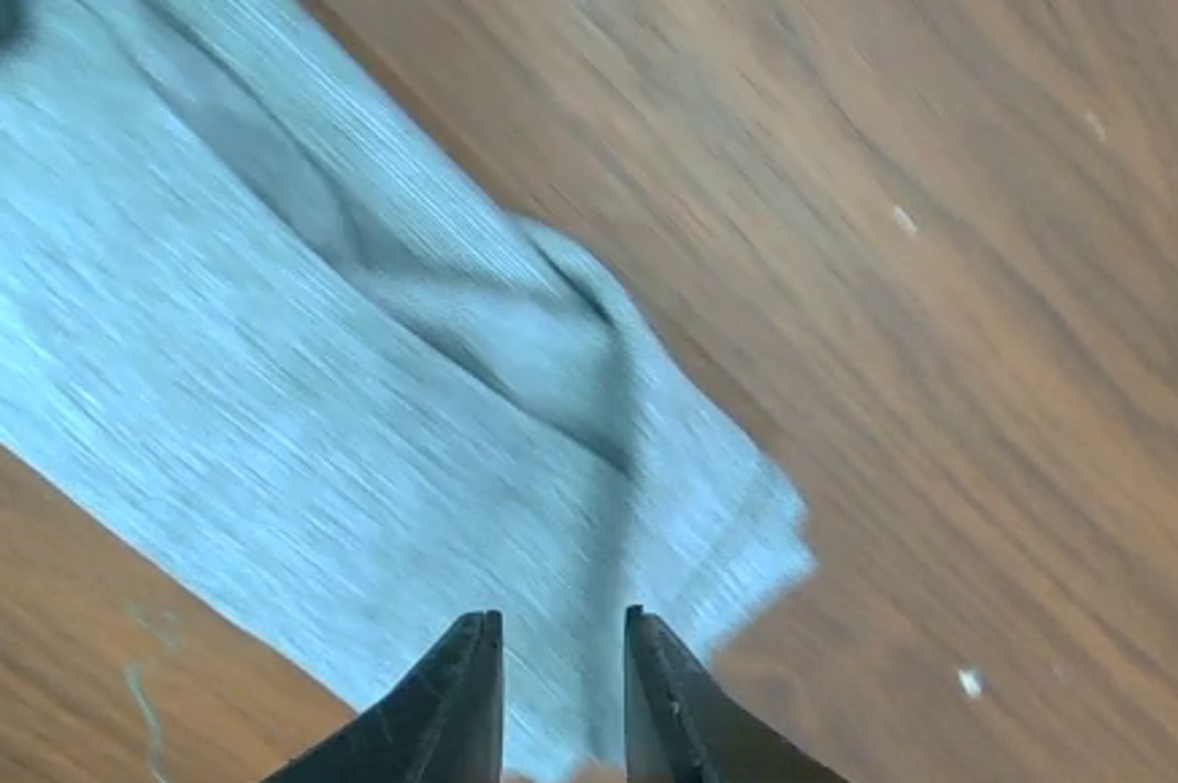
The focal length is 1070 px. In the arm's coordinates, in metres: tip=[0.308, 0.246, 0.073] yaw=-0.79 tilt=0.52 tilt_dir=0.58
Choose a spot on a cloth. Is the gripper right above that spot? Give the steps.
Cloth: pixel (149, 236)
Going straight down, the gripper lands at: (533, 510)
Offset right in the image ≈ -0.060 m
Offset up in the image ≈ 0.051 m
Image right, in the arm's axes = (cos(yaw), sin(yaw)) = (cos(-0.79), sin(-0.79)) = (0.704, -0.710)
Image up, in the arm's axes = (-sin(yaw), cos(yaw)) = (0.710, 0.704)
Move = offset right * image right + offset up * image up = -0.060 * (0.704, -0.710) + 0.051 * (0.710, 0.704) = (-0.006, 0.079) m
Target = tip + move = (0.308, 0.246) + (-0.006, 0.079) = (0.302, 0.325) m
Distance to move = sqrt((-0.006)^2 + 0.079^2) = 0.079 m
Lined up (within 0.02 m)? 0.079 >= 0.02, so no
